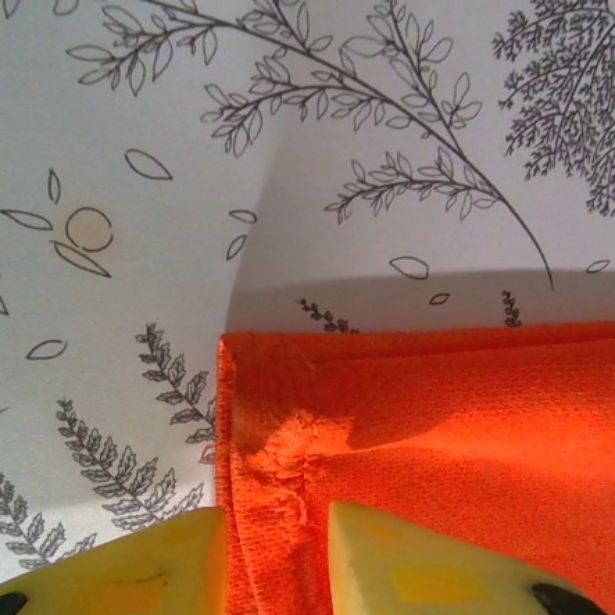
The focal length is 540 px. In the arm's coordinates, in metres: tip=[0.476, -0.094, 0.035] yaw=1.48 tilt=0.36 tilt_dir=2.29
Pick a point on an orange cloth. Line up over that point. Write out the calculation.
Orange cloth: pixel (546, 444)
Going straight down, the gripper lands at: (265, 503)
Offset right in the picture: about 0.059 m
Offset up in the picture: about 0.007 m
Picture right, in the arm's axes = (cos(yaw), sin(yaw)) = (cos(1.48), sin(1.48)) = (0.091, 0.996)
Picture up, in the arm's axes = (-sin(yaw), cos(yaw)) = (-0.996, 0.091)
Move = offset right * picture right + offset up * picture up = 0.059 * (0.091, 0.996) + 0.007 * (-0.996, 0.091) = (-0.002, 0.059) m
New position = tip + move = (0.476, -0.094) + (-0.002, 0.059) = (0.474, -0.035) m
Length of the move = sqrt((-0.002)^2 + 0.059^2) = 0.059 m
Lined up to begin with (within 0.02 m)? 0.059 >= 0.02, so no
